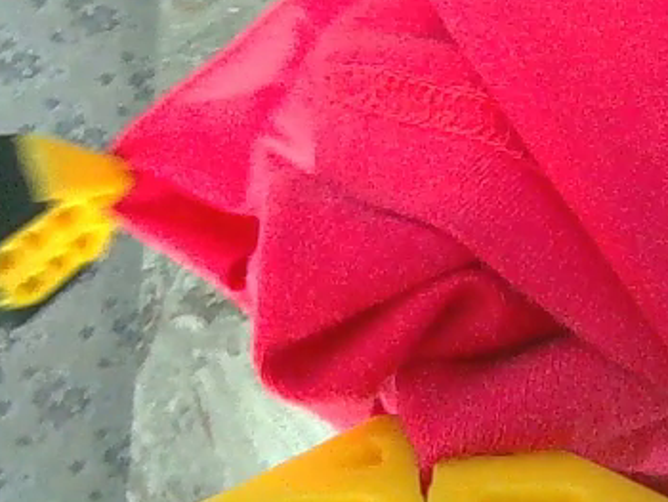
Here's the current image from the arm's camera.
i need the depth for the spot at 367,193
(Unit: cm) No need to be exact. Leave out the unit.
9
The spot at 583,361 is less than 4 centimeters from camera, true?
Nope.
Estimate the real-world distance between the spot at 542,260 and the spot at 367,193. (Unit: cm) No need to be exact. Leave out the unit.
2
